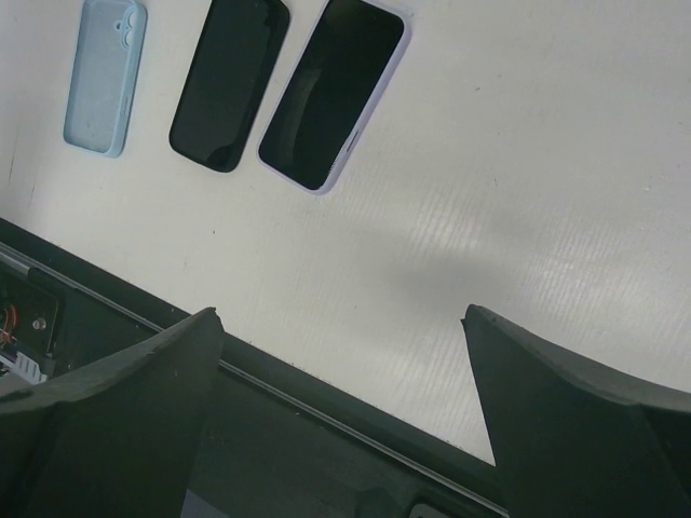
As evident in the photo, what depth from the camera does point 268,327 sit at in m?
0.375

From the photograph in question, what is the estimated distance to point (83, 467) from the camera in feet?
0.234

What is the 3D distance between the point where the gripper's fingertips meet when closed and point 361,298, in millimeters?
195

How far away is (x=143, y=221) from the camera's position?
16.31 inches

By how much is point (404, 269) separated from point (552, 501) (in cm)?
24.7

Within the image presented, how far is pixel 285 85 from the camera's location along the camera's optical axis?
346 millimetres

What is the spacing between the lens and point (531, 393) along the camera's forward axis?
96 mm

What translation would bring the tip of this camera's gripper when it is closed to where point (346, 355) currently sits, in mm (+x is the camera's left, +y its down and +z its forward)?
(-1, 58, 202)

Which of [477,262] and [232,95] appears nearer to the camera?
[477,262]

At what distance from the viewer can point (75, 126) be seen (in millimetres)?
437

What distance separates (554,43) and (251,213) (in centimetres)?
26.5

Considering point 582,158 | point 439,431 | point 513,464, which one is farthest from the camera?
point 439,431

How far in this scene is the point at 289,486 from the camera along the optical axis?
14.65 inches

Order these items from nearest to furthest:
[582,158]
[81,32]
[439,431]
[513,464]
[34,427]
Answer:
[34,427] < [513,464] < [582,158] < [439,431] < [81,32]

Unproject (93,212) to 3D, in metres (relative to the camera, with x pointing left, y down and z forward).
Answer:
(0.265, -0.055, 0.436)

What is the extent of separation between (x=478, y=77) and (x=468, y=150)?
0.053 m

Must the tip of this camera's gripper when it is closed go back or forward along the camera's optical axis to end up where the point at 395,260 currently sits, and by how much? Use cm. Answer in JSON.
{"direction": "forward", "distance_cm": 18.2}

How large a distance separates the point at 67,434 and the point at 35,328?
49.8 centimetres

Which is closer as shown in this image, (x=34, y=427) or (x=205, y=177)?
(x=34, y=427)

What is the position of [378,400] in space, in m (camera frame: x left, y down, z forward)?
(-0.026, 0.112, 0.345)

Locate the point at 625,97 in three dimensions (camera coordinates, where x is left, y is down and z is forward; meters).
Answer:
(-0.183, -0.109, 0.273)

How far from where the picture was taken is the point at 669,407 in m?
0.061

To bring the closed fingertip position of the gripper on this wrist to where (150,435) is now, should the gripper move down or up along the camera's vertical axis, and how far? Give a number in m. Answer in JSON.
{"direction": "down", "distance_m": 0.021}

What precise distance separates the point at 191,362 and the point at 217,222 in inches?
11.16

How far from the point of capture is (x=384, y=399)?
34.4 centimetres

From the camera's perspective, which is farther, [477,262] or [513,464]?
[477,262]

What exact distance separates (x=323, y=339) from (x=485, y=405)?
9.38 inches
